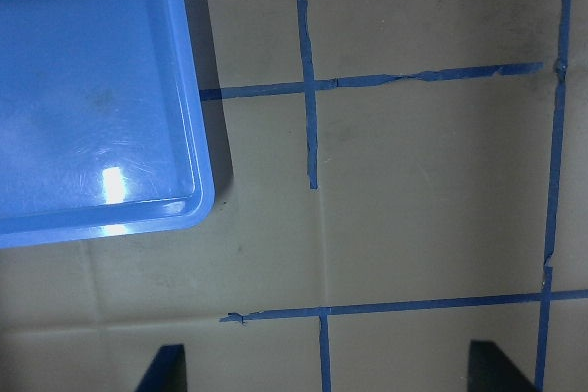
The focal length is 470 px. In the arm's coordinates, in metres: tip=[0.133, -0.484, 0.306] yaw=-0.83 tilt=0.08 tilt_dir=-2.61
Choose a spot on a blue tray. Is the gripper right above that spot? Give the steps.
Blue tray: at (86, 137)
Where the gripper would land: (307, 183)
Offset right in the picture ≈ -0.217 m
Offset up in the picture ≈ 0.051 m
Picture right, in the arm's axes = (cos(yaw), sin(yaw)) = (cos(-0.83), sin(-0.83)) = (0.675, -0.738)
Picture up, in the arm's axes = (-sin(yaw), cos(yaw)) = (0.738, 0.675)
Move = offset right × picture right + offset up × picture up = -0.217 × (0.675, -0.738) + 0.051 × (0.738, 0.675) = (-0.109, 0.195) m
Goal = tip + move = (0.133, -0.484) + (-0.109, 0.195) = (0.024, -0.289) m
Distance to move = √((-0.109)² + 0.195²) = 0.223 m
Lined up (within 0.02 m)? 0.223 ≥ 0.02, so no
